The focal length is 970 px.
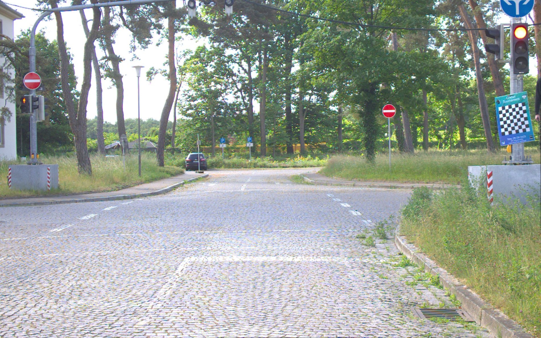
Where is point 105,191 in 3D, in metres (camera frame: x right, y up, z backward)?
(-5.97, -0.94, -35.30)

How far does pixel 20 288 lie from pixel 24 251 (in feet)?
15.2

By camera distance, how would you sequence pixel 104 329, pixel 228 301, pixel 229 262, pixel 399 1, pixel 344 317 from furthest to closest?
pixel 399 1
pixel 229 262
pixel 228 301
pixel 344 317
pixel 104 329

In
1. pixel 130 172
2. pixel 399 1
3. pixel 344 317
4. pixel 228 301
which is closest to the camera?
pixel 344 317

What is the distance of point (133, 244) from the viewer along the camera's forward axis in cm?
1571

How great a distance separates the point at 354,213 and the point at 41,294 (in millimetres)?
12894

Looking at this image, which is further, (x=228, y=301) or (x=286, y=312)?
(x=228, y=301)

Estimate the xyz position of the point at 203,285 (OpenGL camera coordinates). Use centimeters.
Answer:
(-74, -133, -1084)

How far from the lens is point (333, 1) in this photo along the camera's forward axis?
147ft

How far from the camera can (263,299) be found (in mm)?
9746

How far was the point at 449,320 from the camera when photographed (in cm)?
933

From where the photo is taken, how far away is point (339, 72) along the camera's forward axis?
4714 cm

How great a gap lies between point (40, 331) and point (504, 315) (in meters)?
4.09

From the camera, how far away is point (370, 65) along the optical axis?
46.5 meters

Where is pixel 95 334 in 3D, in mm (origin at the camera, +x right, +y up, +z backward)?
(-1415, -1372, -7883)

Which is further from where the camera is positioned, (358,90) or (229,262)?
(358,90)

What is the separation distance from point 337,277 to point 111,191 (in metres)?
25.0

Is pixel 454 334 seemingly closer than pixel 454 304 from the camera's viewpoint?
Yes

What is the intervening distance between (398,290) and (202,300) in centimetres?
232

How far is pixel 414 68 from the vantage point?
43705 mm

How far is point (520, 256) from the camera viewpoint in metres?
10.6

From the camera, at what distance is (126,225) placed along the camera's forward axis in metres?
19.6

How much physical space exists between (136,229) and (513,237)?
8.87 metres
